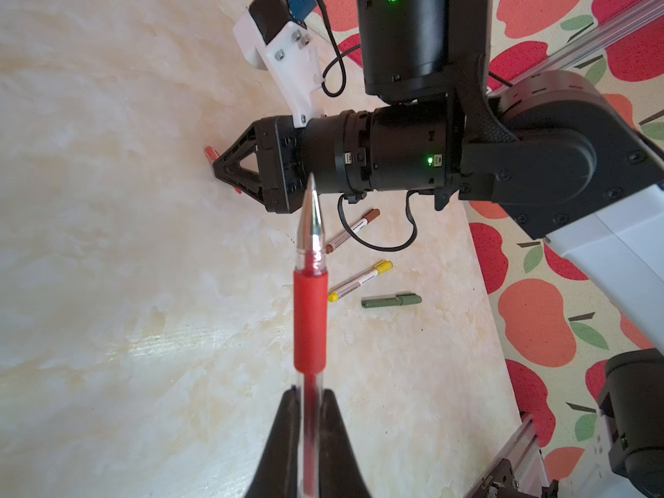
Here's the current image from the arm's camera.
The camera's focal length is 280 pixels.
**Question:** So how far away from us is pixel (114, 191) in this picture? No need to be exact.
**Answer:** 20 centimetres.

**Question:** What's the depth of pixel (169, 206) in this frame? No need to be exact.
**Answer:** 23 centimetres.

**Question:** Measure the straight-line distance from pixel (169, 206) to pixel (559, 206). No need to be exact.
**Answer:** 28 centimetres.

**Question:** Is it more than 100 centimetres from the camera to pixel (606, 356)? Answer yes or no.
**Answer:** No.

